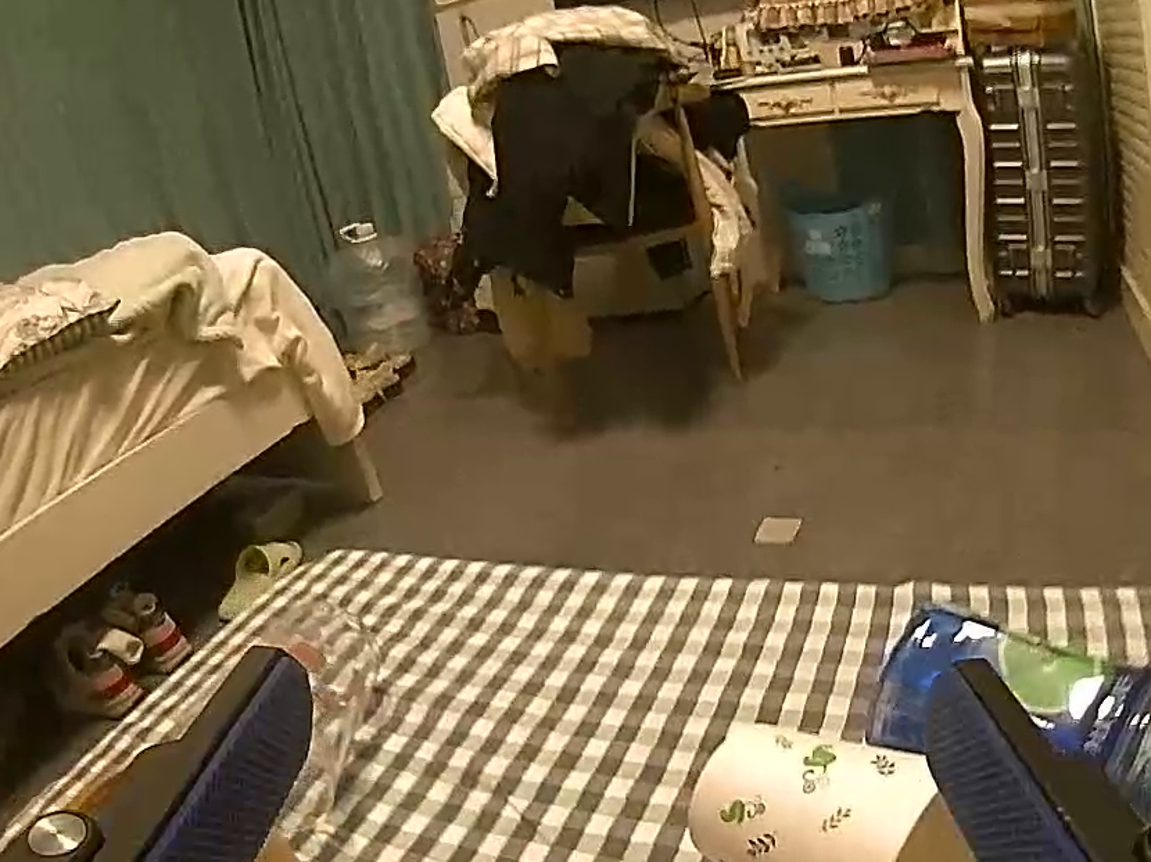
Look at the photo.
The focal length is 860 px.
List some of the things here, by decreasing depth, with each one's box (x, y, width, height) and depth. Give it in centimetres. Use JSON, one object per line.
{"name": "blue trash bin", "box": [784, 190, 108, 112], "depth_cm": 247.1}
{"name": "black suitcase", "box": [972, 46, 146, 267], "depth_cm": 205.2}
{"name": "wooden chair", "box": [445, 85, 298, 296], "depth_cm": 184.0}
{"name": "clear plastic cup", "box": [261, 595, 125, 230], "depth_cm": 44.0}

